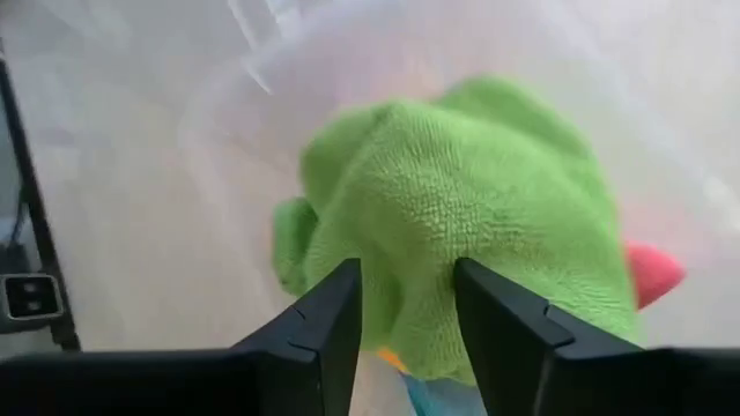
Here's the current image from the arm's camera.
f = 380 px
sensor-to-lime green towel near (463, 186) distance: 11 centimetres
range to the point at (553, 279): 11 centimetres
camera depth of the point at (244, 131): 35 centimetres
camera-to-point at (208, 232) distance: 34 centimetres
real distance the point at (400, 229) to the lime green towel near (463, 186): 2 centimetres
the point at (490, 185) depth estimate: 11 centimetres
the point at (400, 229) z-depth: 11 centimetres
